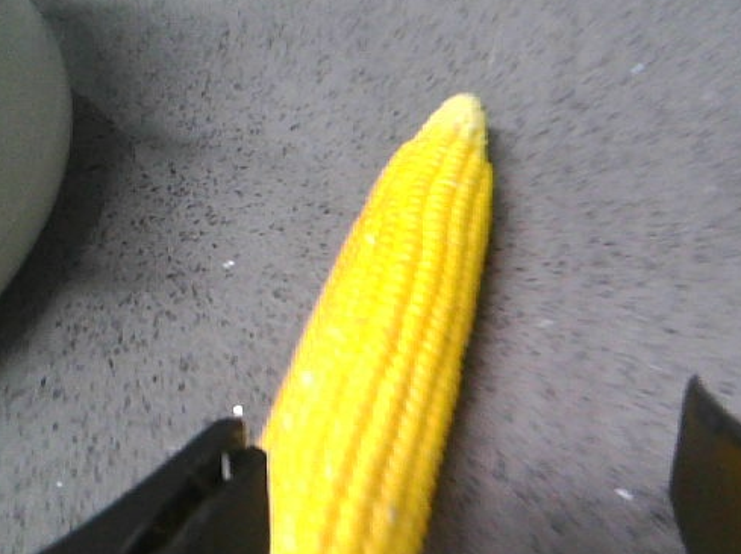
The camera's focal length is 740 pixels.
How distant is the corn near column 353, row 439 from the gripper fingertips?
A. 145 millimeters
B. 234 millimeters
C. 89 millimeters
D. 379 millimeters
C
